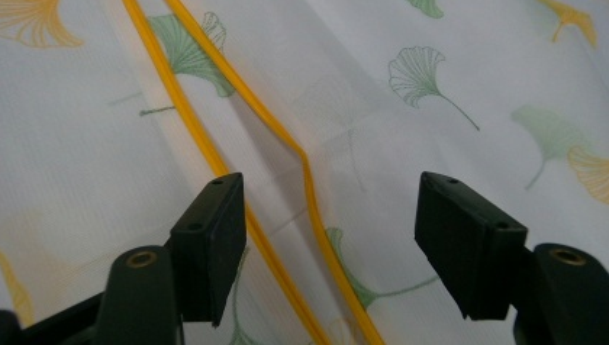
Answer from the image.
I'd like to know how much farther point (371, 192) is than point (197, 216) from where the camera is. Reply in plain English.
Roughly 8.0 centimeters farther from the camera.
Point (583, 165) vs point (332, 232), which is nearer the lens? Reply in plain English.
Going with point (332, 232).
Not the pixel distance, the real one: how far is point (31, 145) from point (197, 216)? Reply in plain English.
Around 9.9 centimeters.
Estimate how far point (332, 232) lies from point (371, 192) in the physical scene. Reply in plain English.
It comes to 2.8 centimeters.
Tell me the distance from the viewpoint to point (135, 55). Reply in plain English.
About 14.4 centimeters.
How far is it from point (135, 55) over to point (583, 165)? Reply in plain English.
Around 25.5 centimeters.
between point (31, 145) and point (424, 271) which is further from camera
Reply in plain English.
The more distant is point (424, 271).
